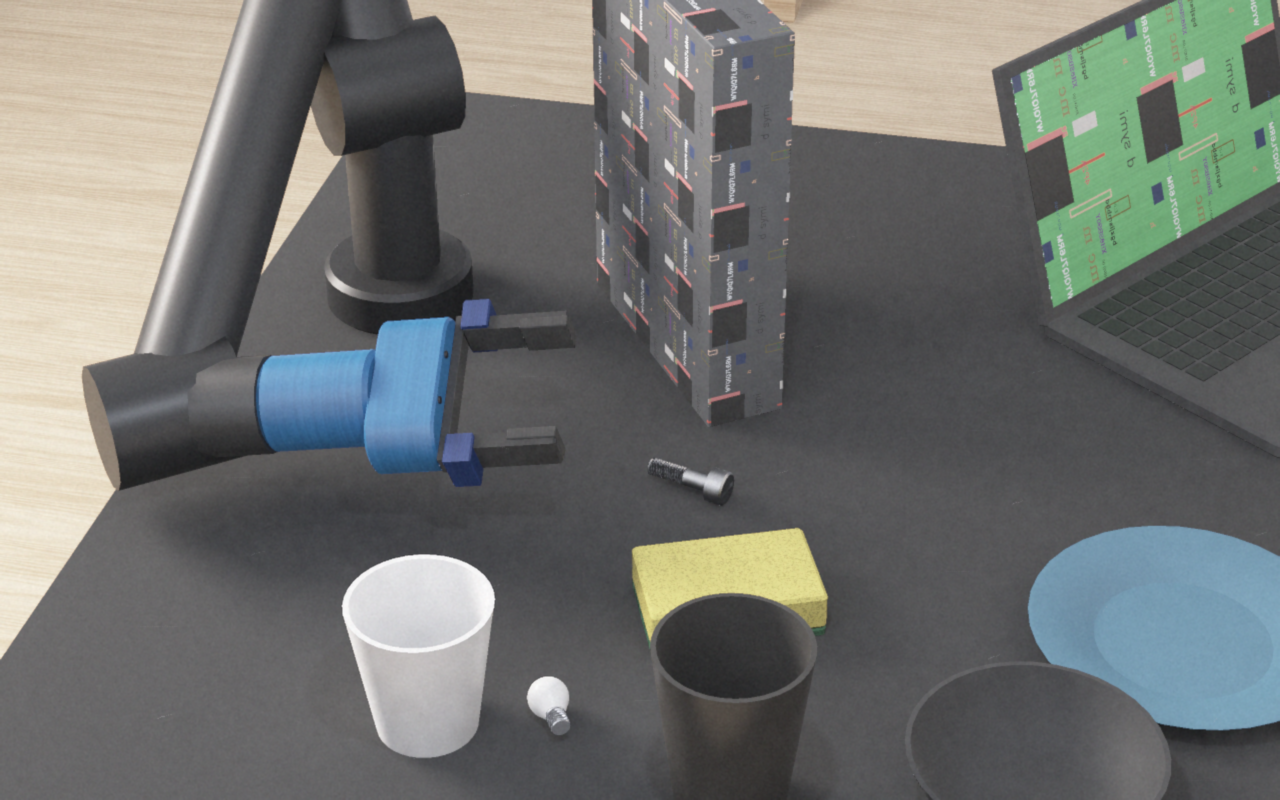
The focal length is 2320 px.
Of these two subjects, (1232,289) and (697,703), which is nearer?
(697,703)

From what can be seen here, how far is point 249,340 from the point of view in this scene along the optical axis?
5.465 ft

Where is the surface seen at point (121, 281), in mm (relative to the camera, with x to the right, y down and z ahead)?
(-708, -162, 3165)

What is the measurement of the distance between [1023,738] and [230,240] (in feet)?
1.937

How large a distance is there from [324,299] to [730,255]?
0.359 metres

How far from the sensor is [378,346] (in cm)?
144.5

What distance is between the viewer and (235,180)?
1.502 meters

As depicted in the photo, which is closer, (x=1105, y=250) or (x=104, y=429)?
(x=104, y=429)

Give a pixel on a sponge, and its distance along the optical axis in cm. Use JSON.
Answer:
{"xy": [729, 570], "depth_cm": 140.1}

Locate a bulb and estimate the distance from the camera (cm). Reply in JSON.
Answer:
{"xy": [550, 703], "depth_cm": 132.2}

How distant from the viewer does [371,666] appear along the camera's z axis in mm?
1272

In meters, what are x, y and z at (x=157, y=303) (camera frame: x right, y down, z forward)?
(-0.308, -0.062, 1.481)

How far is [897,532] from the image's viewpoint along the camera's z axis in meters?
1.479

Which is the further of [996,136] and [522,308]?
[996,136]

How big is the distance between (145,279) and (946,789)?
210.8cm

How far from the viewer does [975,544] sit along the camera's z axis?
4.818 feet

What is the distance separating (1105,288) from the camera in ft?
5.548

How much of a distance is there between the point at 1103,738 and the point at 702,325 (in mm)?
403

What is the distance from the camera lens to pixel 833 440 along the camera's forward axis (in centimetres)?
156.1
